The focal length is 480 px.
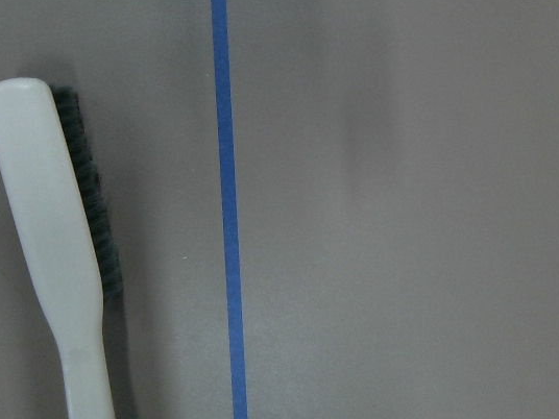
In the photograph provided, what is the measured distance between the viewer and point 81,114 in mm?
319

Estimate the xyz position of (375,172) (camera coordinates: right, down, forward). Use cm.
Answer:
(6.7, -2.6, 33.5)

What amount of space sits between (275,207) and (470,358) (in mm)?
180

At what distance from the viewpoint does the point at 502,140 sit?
0.34m

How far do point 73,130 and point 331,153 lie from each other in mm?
170

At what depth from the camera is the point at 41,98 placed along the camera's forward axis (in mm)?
274

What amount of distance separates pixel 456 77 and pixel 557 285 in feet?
0.55

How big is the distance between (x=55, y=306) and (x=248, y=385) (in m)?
0.14

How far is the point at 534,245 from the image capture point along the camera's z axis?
0.35 metres

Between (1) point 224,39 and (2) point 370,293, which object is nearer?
(1) point 224,39

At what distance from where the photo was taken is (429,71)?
1.084ft

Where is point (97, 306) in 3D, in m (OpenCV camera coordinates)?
(-0.108, 0.058, 0.287)

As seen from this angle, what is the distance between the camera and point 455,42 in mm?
330

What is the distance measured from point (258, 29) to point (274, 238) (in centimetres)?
14.1

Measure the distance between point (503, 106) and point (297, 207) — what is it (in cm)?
16.0

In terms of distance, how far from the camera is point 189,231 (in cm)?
33.0

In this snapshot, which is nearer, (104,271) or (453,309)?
(104,271)

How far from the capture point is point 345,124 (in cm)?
33.0

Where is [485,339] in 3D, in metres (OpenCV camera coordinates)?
(0.150, 0.095, 0.350)

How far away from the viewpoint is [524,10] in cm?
33.0
